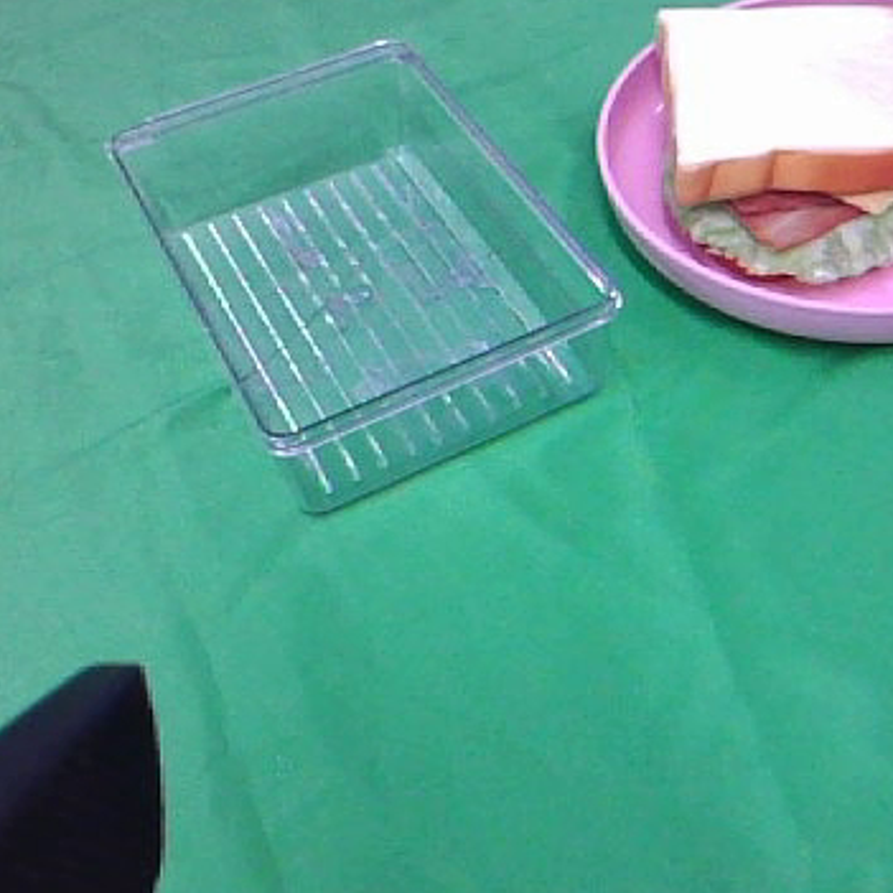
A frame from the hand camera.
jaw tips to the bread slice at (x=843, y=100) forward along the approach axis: 0.402 m
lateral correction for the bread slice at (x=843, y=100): Right 0.124 m
